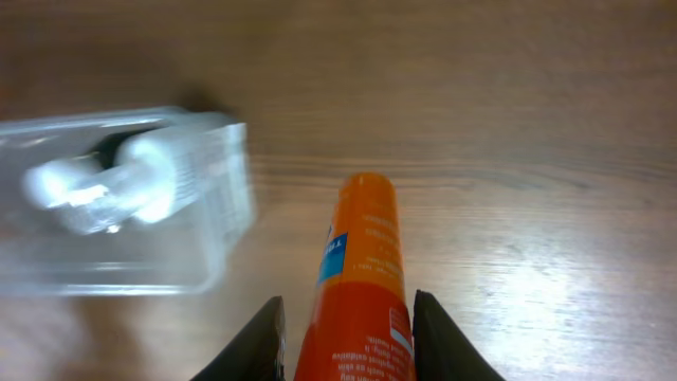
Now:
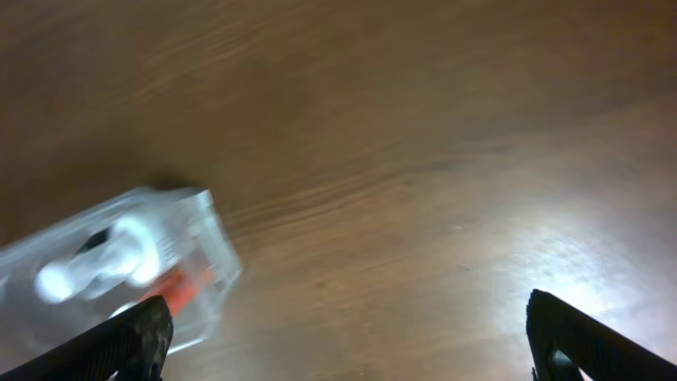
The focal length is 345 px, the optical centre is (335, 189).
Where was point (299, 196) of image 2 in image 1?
[342, 162]
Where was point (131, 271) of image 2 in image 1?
[142, 205]
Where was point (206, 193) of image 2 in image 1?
[242, 126]
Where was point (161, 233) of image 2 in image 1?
[182, 167]
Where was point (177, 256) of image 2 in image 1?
[192, 196]
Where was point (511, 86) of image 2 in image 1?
[631, 120]
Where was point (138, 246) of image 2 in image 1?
[154, 177]
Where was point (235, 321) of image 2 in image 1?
[231, 264]
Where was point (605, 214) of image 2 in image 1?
[659, 287]
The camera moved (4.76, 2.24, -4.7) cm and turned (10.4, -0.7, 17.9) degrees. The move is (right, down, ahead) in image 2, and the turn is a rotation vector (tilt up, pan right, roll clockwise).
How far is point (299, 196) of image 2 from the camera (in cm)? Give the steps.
In image 1: (342, 162)
Lens distortion: small
Without the rotation = (342, 162) rotated by (-10.4, 0.7, -17.9) degrees = (347, 222)
Disparity in x = 347 − 299 = 48 px
Pixels from centre = 347 − 335 = 12 px
Depth = (focal length × move right − pixels from centre × move ahead) ÷ disparity = (345 × 4.76 − 12 × (-4.7)) ÷ 48 = (1642.2 − (-56.4)) ÷ 48 = 1698.6 ÷ 48 = 35.4 cm
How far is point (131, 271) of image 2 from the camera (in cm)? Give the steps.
In image 1: (142, 205)
Lens distortion: small
Without the rotation = (142, 205) rotated by (-10.4, 0.7, -17.9) degrees = (164, 328)
Disparity in y = 328 − 271 = 57 px
Pixels from centre = 328 − 189 = 139 px
Depth = (focal length × move down − pixels from centre × move ahead) ÷ disparity = (345 × 2.24 − 139 × (-4.7)) ÷ 57 = (772.8 − (-653.3)) ÷ 57 = 1426.1 ÷ 57 = 25.0 cm
